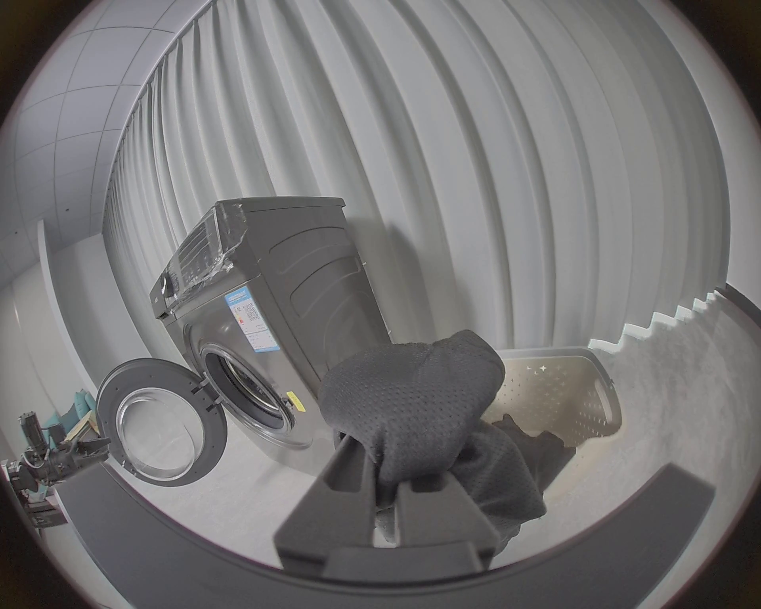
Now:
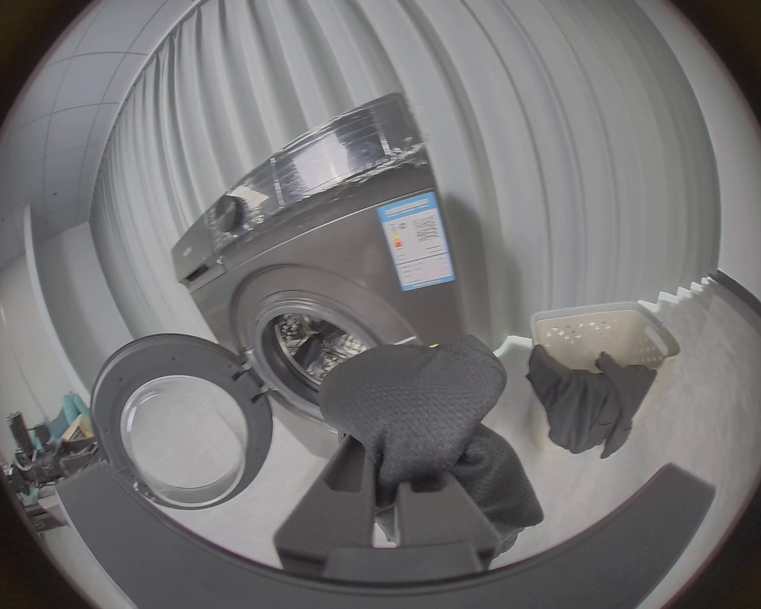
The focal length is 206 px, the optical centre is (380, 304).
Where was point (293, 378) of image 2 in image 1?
[239, 394]
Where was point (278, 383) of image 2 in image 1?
[226, 398]
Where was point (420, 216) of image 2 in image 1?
[244, 304]
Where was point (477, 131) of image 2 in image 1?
[417, 156]
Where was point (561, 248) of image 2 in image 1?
[520, 275]
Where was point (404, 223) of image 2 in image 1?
[239, 308]
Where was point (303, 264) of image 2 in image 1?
[207, 324]
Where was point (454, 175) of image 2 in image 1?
[391, 207]
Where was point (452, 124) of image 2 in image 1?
[384, 154]
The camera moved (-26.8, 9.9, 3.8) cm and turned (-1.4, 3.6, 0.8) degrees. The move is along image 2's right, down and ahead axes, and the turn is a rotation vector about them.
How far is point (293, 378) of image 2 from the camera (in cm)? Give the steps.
In image 1: (239, 394)
Lens distortion: too large to triangulate
Estimated depth ≈ 50.7 cm
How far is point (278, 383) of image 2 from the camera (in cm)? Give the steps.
In image 1: (226, 398)
Lens distortion: too large to triangulate
Estimated depth ≈ 46.7 cm
